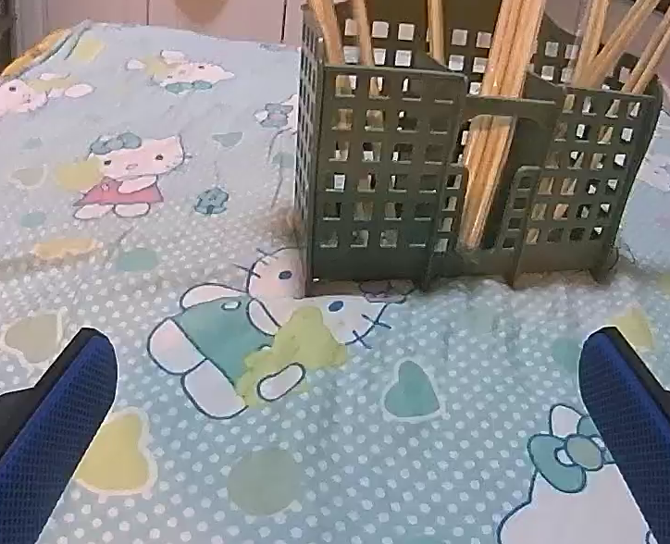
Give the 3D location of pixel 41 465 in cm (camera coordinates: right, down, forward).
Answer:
(-4.8, 3.4, 8.2)

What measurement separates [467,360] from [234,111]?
30.3 cm

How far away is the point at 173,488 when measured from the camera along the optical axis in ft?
0.564

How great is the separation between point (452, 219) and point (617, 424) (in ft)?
0.599

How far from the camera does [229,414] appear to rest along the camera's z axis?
0.660ft

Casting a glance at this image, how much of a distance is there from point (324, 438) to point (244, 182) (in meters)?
0.195

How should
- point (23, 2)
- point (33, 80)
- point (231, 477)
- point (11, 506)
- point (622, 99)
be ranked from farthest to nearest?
point (23, 2) → point (33, 80) → point (622, 99) → point (231, 477) → point (11, 506)

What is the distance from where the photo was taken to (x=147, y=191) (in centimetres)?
32.4

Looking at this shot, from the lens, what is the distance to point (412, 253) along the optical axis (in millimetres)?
275

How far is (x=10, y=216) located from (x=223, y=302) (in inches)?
5.53

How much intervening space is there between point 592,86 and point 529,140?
0.060 m

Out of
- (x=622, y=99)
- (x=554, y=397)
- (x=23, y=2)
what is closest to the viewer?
(x=554, y=397)

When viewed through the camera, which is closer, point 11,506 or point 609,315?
point 11,506

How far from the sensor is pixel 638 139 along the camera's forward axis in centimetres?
25.8

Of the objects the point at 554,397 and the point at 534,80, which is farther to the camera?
the point at 534,80

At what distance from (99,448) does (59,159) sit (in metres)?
0.236

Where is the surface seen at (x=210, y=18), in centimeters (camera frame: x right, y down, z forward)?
(-36.8, -72.6, 151.5)

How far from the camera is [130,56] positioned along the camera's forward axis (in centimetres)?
54.5

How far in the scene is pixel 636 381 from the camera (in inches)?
3.53

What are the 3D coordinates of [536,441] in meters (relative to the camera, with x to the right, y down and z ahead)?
(0.076, 0.067, 0.203)

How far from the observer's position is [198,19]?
4.964 ft

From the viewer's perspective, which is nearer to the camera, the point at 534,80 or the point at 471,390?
the point at 471,390

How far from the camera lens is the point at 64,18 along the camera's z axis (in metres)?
1.418
